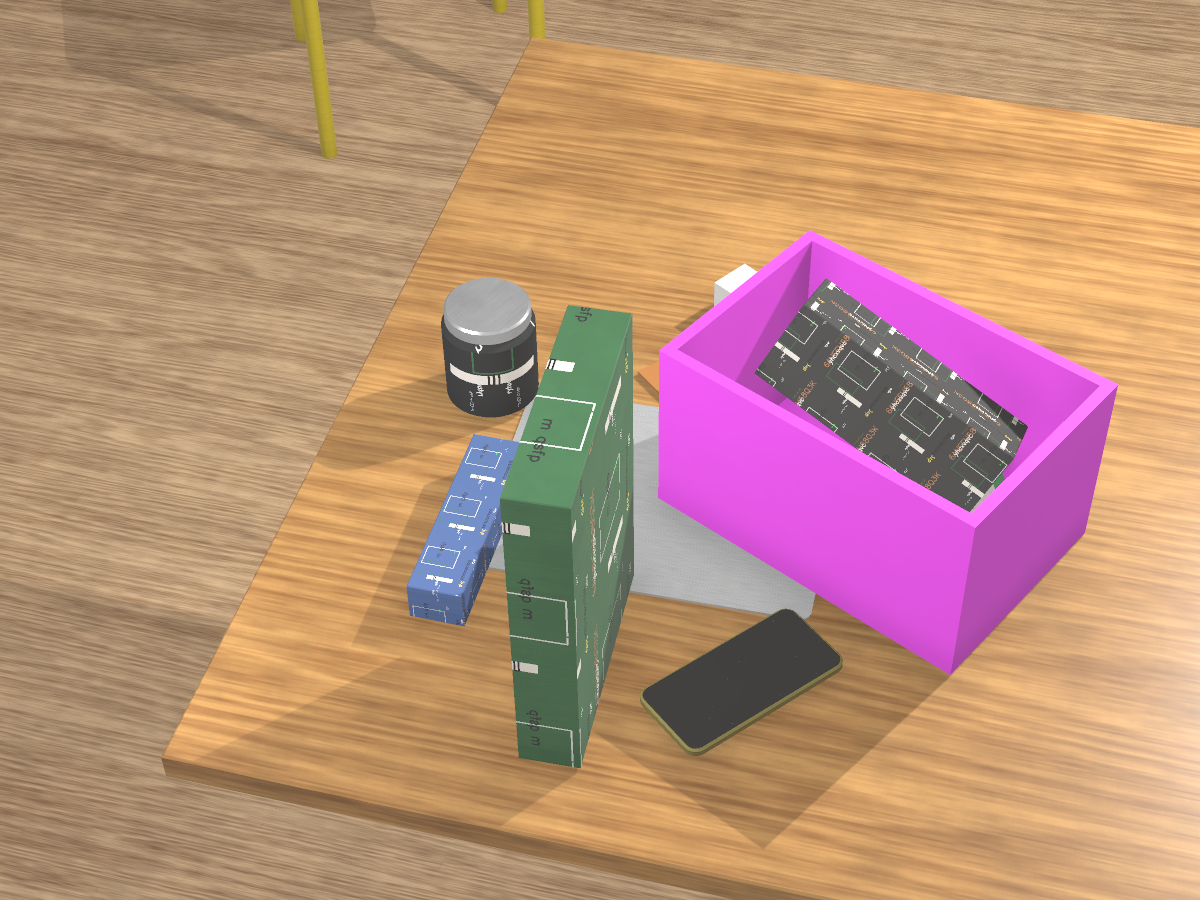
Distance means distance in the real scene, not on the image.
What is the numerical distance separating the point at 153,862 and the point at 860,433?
1.299 meters

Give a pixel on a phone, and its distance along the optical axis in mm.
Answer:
(740, 681), 1582 mm

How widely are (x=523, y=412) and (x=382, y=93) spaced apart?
199.5 centimetres

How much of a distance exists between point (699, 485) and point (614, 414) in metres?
0.245

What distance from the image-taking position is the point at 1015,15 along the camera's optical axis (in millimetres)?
3833

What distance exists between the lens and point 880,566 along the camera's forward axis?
1.577m

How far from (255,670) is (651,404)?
0.441 meters

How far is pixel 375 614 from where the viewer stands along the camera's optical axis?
165.1cm

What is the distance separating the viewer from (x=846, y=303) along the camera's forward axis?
1625mm

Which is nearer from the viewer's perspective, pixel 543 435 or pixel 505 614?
pixel 543 435

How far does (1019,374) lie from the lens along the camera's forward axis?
1633mm

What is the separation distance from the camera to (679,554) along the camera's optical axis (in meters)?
1.690

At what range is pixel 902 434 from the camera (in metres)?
1.593

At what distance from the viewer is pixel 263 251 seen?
336.6cm

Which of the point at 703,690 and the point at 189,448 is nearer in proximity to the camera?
the point at 703,690

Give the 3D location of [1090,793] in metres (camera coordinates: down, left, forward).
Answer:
(0.257, -0.367, 1.515)

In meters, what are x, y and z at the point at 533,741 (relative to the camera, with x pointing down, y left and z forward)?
(0.220, 0.050, 1.524)

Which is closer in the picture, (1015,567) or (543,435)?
(543,435)
